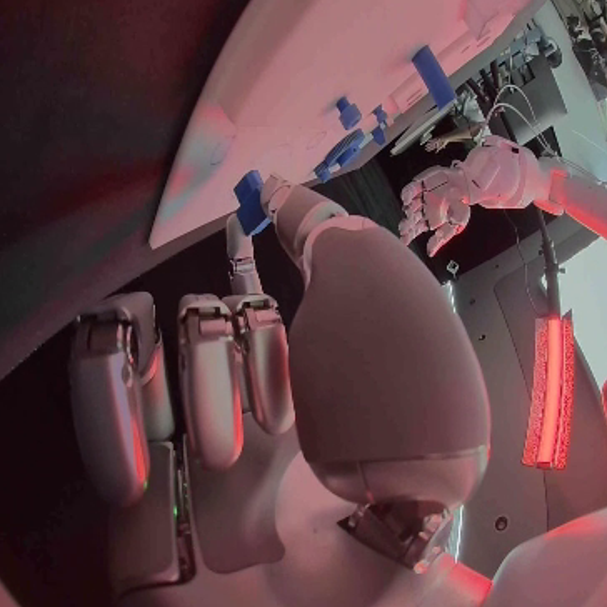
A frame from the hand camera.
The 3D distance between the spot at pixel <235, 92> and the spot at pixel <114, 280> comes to 162 mm.
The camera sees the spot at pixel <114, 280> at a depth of 145 mm.
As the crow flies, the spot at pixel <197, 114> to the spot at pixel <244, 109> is 24 mm.
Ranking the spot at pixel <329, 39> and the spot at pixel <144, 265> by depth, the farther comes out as the spot at pixel <144, 265>.
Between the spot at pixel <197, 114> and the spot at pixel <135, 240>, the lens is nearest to the spot at pixel <197, 114>.
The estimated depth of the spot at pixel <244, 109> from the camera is 68 mm.
